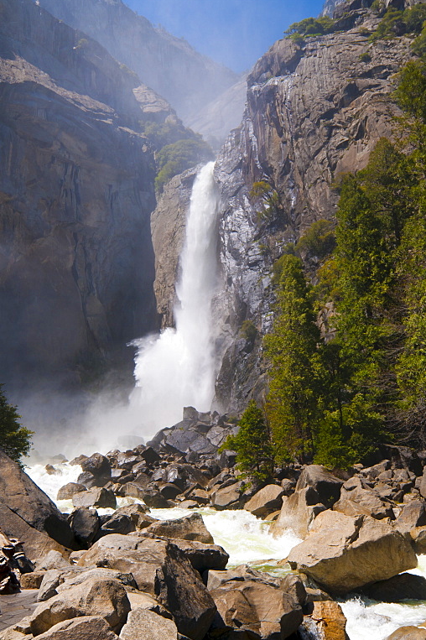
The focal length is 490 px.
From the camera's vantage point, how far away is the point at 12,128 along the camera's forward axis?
5294 centimetres

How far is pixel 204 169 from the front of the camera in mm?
64383

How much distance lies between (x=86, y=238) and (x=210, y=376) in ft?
75.3

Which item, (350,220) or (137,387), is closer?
(350,220)

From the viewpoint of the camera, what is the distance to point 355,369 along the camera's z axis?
23098 mm

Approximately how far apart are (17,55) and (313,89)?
121 ft

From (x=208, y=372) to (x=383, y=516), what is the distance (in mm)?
34060

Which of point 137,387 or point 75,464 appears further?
point 137,387

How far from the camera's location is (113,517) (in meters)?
13.2

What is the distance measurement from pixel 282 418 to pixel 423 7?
142ft

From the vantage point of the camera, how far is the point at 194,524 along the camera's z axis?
13022 mm

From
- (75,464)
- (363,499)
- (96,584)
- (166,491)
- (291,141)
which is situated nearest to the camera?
(96,584)

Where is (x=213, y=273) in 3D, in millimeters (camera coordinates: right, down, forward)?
(44, -4979, 53132)

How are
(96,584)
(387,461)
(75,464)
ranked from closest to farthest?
(96,584)
(387,461)
(75,464)

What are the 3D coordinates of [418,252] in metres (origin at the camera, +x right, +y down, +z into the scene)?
(7.44, -2.42, 17.79)

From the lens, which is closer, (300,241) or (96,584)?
(96,584)

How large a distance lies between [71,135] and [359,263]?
44291 millimetres

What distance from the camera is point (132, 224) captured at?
2505 inches

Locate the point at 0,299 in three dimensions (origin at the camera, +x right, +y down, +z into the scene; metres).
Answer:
(-22.73, -2.14, 52.41)

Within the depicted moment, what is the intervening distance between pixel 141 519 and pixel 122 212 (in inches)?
2088

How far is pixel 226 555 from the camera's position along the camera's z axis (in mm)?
10987

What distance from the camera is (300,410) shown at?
23.6 metres

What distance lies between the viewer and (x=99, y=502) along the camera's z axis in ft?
70.8
